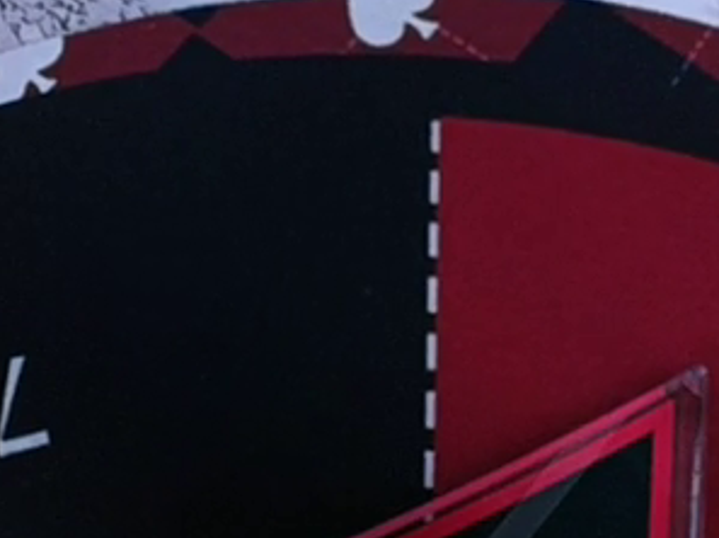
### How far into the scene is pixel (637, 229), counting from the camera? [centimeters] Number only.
11.2

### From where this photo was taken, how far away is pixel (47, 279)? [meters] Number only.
0.115

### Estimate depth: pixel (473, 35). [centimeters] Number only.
12.2

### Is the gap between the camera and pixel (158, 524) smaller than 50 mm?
No

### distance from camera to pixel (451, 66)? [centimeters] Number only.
12.1

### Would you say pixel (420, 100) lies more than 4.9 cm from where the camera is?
Yes

